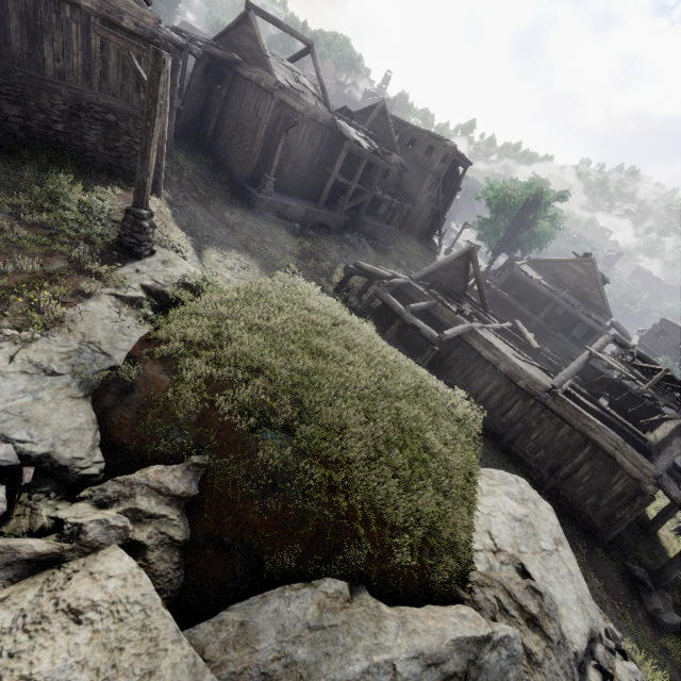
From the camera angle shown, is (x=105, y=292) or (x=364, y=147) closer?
(x=105, y=292)

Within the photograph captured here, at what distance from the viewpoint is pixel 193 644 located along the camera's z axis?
13.8 ft

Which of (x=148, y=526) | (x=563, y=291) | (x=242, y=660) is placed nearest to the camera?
(x=242, y=660)

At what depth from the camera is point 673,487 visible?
12648 millimetres

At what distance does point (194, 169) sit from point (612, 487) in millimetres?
27072

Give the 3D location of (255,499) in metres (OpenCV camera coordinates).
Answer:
(-1.46, 2.75, 5.89)

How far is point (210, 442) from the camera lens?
6.17 m

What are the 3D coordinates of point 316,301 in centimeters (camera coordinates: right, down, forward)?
(-72, -117, 1024)

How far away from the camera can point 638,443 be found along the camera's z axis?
49.2 ft

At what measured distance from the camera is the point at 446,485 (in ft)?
24.4

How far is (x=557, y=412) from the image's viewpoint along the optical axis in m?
15.0

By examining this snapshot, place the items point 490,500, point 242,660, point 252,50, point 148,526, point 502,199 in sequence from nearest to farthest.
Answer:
point 242,660, point 148,526, point 490,500, point 252,50, point 502,199

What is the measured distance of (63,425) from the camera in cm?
538

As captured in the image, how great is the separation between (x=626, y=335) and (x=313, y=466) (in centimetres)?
3333

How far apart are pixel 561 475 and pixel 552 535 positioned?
4.71 metres

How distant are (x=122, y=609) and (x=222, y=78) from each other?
29.5 metres

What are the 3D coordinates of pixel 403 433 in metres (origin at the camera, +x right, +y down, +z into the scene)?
(1.46, 2.15, 7.86)

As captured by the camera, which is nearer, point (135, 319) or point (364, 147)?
point (135, 319)

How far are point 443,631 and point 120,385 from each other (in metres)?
6.84

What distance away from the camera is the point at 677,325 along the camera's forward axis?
32062 mm

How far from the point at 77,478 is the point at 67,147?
12.1m

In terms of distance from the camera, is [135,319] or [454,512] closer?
[454,512]

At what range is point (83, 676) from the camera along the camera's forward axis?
3545 millimetres
